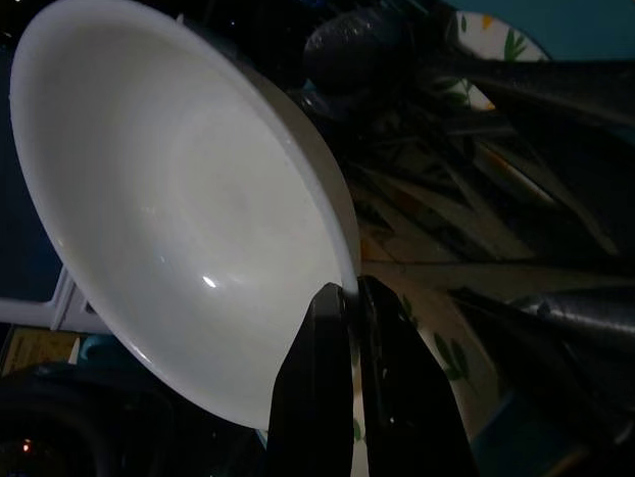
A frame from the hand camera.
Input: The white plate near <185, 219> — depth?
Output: It's about 16.8 centimetres away.
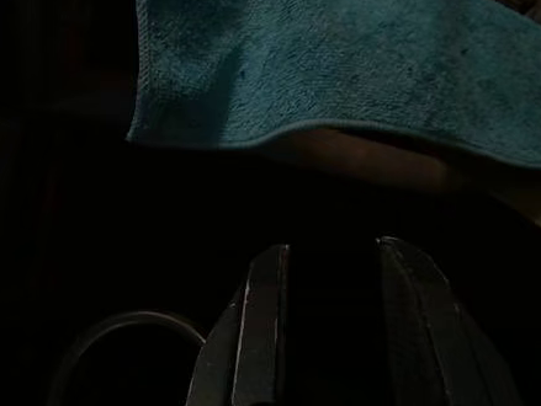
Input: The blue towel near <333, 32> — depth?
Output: It's about 28.2 centimetres away.
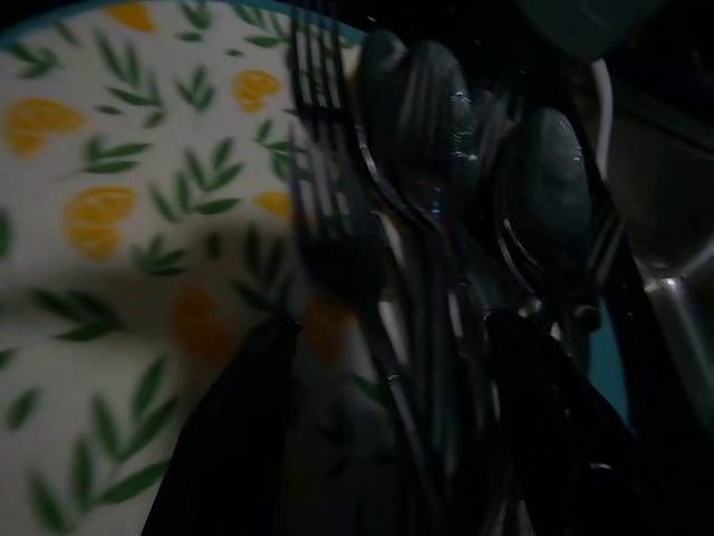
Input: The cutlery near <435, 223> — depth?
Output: It's about 13.7 centimetres away.
